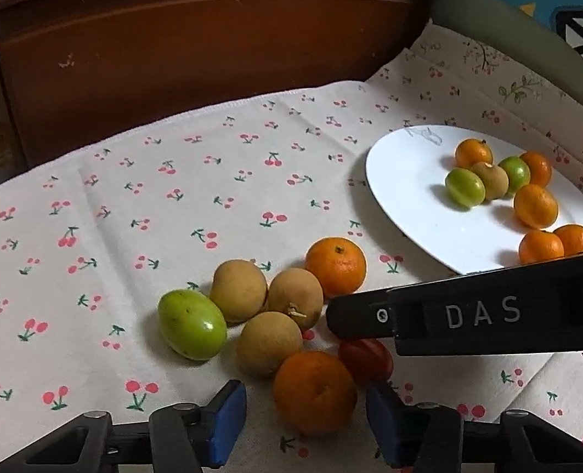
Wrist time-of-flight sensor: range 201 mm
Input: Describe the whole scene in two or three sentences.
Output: A cluster of small round fruit-like items in green, tan, orange and red sits on a pale cloth with a small reddish print, with more of them in a dish at the right. Black gripper parts reach in from the bottom and right edges, close to the cluster. A dark brown surface runs along the top left behind the cloth.
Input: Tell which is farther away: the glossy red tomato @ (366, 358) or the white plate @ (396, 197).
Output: the white plate
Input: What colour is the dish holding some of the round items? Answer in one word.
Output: White
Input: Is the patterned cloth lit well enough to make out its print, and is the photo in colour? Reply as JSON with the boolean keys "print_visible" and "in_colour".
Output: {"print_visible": true, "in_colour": true}
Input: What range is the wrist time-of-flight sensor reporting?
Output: 201 mm
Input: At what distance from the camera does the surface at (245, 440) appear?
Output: 150 mm
